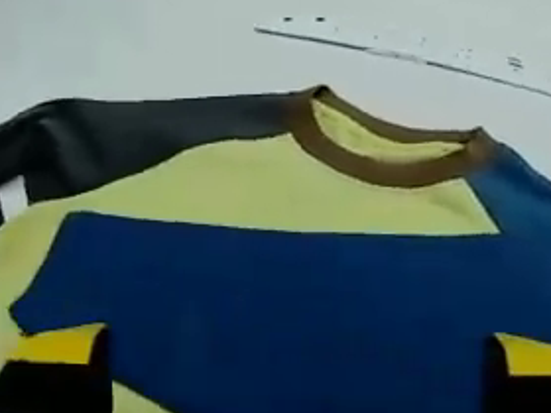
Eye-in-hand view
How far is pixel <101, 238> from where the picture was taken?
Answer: Depth: 23 centimetres.
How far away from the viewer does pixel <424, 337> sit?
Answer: It's about 17 centimetres away.
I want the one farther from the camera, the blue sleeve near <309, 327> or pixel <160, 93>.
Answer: Pixel <160, 93> sits farther back.
